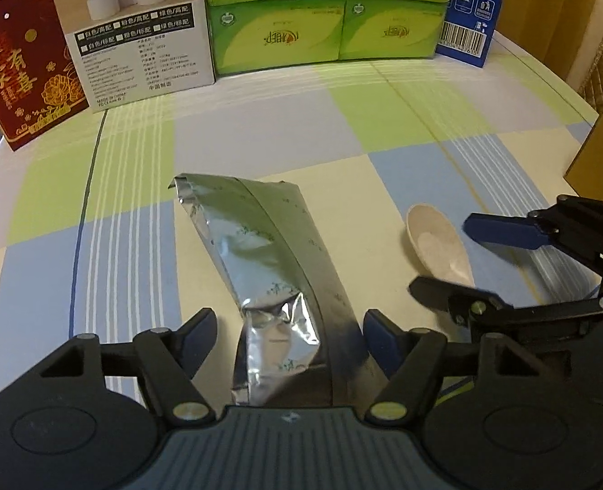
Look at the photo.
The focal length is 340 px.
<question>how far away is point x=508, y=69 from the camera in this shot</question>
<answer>Roughly 371 millimeters from the viewpoint.</answer>
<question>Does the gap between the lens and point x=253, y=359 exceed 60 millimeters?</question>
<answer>Yes.</answer>
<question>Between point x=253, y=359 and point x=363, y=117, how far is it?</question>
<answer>Close to 237 millimeters.</answer>
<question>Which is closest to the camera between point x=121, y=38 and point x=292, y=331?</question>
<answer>Point x=292, y=331 sits closer.</answer>
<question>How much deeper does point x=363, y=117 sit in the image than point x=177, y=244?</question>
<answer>Around 76 millimeters, I think.</answer>
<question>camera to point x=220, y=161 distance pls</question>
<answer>Roughly 240 millimeters from the viewpoint.</answer>
